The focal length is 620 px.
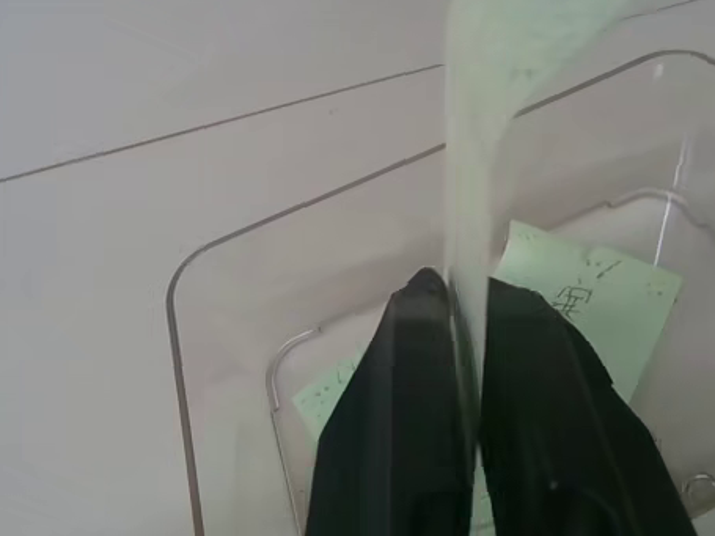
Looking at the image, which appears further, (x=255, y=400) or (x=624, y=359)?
(x=255, y=400)

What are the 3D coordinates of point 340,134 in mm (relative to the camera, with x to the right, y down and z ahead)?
(-7, -56, 261)

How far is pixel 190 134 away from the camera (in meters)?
0.294

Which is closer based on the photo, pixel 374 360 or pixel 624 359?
pixel 374 360

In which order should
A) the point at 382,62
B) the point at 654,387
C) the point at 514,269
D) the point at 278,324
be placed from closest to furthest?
1. the point at 654,387
2. the point at 514,269
3. the point at 278,324
4. the point at 382,62

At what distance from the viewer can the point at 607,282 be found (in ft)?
0.605

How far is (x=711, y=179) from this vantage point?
19.7 cm

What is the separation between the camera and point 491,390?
0.229 ft

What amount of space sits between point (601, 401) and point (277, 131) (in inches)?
9.10

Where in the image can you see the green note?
[508,66]

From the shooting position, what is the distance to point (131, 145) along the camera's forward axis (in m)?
0.305

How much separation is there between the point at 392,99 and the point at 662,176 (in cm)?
11.4

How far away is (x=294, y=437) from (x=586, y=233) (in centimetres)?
11.4

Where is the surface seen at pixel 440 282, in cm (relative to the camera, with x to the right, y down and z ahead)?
(1.2, 0.2, 8.7)

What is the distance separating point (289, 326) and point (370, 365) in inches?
5.46

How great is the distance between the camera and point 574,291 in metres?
0.184

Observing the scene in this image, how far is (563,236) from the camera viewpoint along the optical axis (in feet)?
0.664

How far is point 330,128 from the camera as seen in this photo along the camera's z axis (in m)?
0.266
